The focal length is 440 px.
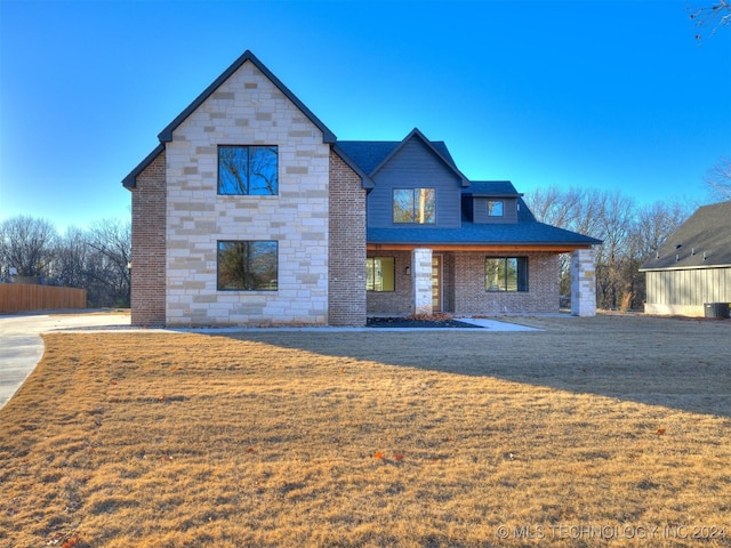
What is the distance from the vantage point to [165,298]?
1367 cm

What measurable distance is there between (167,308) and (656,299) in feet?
85.3

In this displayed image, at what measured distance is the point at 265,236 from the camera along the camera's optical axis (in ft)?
44.2

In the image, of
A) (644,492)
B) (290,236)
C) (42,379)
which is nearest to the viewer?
(644,492)

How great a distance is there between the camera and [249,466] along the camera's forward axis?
345 cm

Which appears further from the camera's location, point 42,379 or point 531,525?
point 42,379

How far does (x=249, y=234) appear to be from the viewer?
44.1 feet

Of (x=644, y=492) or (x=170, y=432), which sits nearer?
(x=644, y=492)

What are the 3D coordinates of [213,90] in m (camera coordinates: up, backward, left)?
(5.59, -13.37, 4.65)

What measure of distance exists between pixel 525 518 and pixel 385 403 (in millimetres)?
2552

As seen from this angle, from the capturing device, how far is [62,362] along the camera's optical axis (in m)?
7.64

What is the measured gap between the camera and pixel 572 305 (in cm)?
1823

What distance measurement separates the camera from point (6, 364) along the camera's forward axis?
7.64m

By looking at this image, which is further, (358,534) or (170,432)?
(170,432)

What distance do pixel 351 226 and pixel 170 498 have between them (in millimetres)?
11385

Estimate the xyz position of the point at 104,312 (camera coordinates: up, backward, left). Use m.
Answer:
(-2.29, -26.19, 15.59)

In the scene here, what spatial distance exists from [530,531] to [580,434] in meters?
1.89

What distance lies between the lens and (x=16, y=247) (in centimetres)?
4853

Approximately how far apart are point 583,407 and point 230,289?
1090 centimetres

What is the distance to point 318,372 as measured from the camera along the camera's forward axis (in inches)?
271

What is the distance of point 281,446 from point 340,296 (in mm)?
10084

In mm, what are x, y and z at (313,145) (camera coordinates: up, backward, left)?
(3996, -13633, 1616)

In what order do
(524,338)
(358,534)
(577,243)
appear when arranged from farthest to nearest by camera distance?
(577,243) → (524,338) → (358,534)
